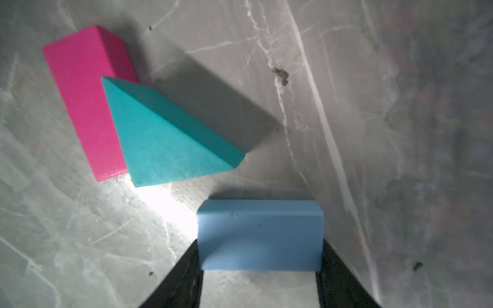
how much do we translate the arm in the plane perpendicular to the gripper's axis to target the pink block near (x=88, y=56)
left by 2.9 inches, up by 3.5 inches
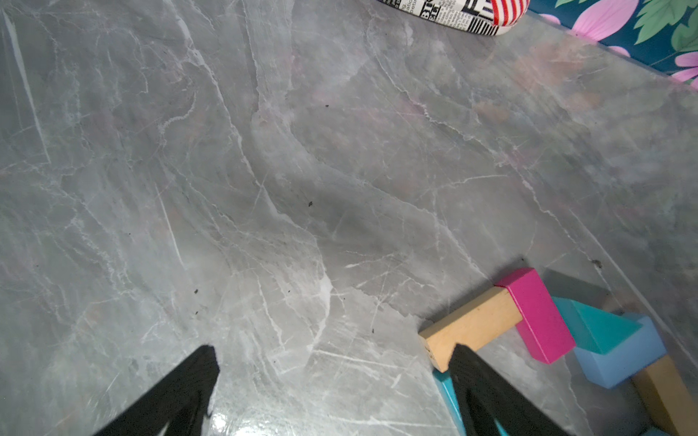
how much do we translate the arm in the plane perpendicular to the gripper's axis to target the pale blue block near (x=609, y=368)
right by 8.0 inches, down by 3.5 inches
